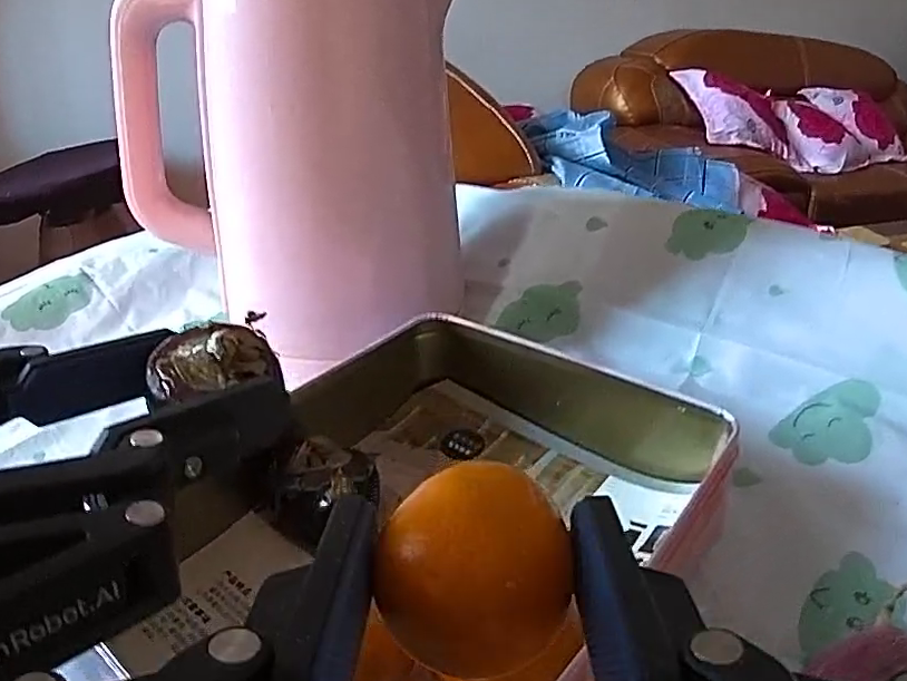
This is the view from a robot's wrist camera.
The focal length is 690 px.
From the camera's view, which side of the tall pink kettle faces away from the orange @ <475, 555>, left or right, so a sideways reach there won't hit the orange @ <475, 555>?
Left
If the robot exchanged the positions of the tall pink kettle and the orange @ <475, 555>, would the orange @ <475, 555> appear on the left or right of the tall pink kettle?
Left
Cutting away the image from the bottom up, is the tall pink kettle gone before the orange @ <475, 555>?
No
